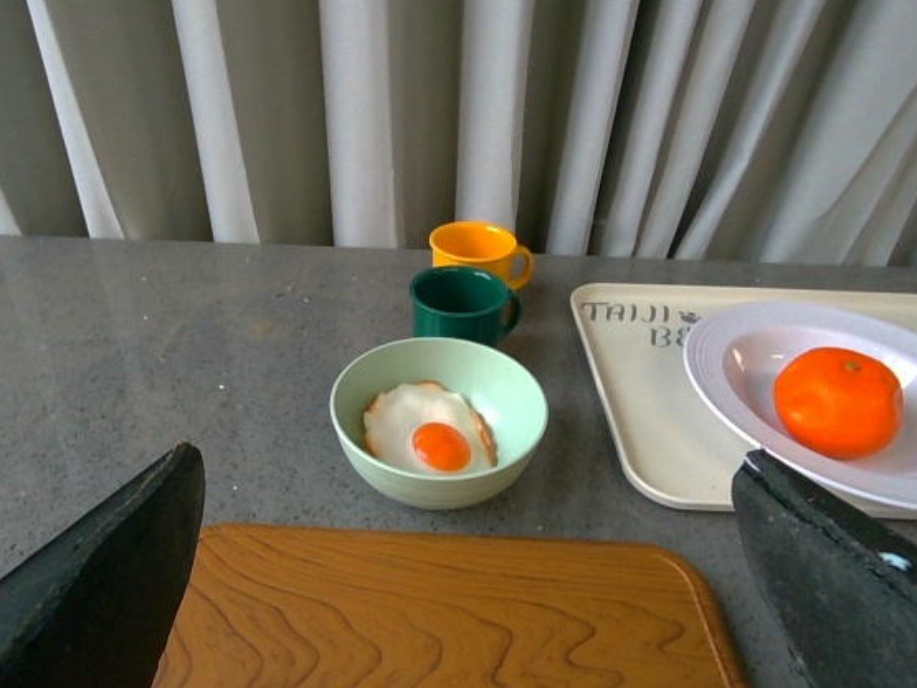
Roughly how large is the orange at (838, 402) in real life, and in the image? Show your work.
Physical size ≈ 7.3 cm
Edges: (838, 348), (838, 457)
Size in the image = 457 − 348 = 109 px
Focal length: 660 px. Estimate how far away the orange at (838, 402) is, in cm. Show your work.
Depth = focal length × physical size ÷ size in the image = 660 × 7.3 ÷ 109 = 44.2 cm
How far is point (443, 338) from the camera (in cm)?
44.4
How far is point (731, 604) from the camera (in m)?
0.336
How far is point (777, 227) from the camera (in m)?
0.666
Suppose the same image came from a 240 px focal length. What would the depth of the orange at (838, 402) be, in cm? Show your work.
Depth = focal length × physical size ÷ size in the image = 240 × 7.3 ÷ 109 = 16.1 cm
